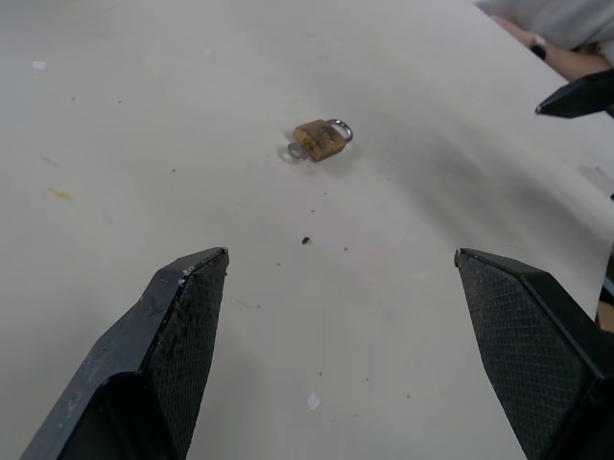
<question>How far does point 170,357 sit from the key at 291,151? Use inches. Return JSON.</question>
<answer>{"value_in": 6}</answer>
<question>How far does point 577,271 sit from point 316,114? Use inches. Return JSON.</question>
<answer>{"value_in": 8}</answer>
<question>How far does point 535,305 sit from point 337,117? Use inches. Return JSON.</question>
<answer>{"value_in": 7}</answer>
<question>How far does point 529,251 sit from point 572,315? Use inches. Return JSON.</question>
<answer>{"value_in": 7}</answer>
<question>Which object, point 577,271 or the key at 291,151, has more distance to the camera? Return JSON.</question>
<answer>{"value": "point 577,271"}</answer>
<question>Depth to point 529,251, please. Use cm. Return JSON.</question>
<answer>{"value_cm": 23}</answer>
